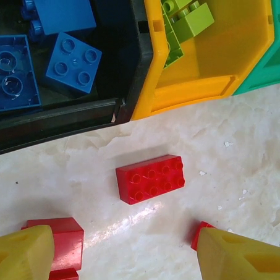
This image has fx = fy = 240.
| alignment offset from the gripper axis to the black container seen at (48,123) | left: 51 mm; up: 17 mm |
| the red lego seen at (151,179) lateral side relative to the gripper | right |
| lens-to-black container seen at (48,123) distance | 160 mm |
